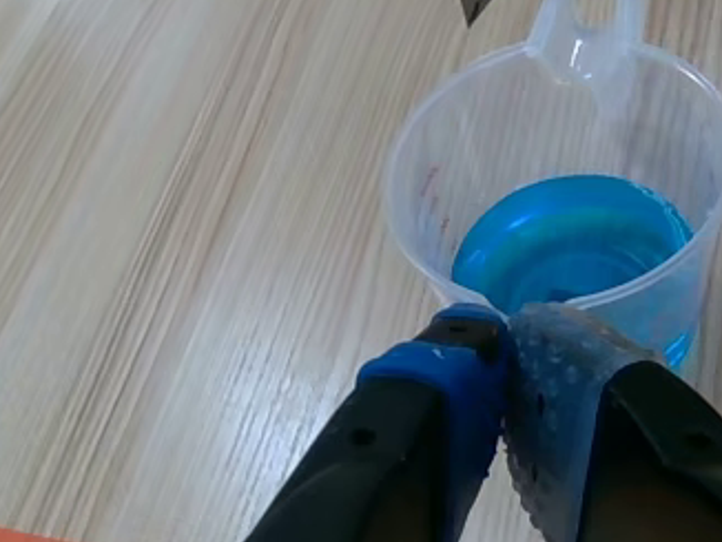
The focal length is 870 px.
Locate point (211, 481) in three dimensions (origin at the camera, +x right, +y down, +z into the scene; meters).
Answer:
(-0.052, 0.074, 0.303)

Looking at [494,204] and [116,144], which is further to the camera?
[116,144]

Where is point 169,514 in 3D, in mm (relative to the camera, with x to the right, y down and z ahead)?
(-66, 85, 300)

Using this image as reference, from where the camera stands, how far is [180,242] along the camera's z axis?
37.6 centimetres

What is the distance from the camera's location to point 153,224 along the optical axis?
15.23 inches

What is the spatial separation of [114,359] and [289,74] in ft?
0.517

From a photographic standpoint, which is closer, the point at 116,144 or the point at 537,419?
the point at 537,419

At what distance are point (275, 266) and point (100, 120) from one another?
0.146m

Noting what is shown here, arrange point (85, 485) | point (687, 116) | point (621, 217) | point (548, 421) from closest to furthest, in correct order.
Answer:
point (548, 421)
point (687, 116)
point (621, 217)
point (85, 485)

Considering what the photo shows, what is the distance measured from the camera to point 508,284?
0.295 m

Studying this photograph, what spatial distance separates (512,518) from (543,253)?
9.2 cm

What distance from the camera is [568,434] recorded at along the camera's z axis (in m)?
0.108

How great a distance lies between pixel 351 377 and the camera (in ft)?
1.020

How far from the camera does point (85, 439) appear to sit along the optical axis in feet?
1.084

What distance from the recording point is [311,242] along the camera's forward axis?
35.4 cm

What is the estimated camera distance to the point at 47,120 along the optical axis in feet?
1.487

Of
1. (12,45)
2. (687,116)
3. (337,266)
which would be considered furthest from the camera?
(12,45)

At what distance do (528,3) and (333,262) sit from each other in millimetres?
155

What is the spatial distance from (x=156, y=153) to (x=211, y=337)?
0.114 meters

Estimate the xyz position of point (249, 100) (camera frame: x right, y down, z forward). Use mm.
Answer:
(-51, -78, 416)

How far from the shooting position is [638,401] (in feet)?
0.312

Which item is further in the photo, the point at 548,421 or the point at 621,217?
the point at 621,217

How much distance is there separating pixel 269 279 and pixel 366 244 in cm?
4.1
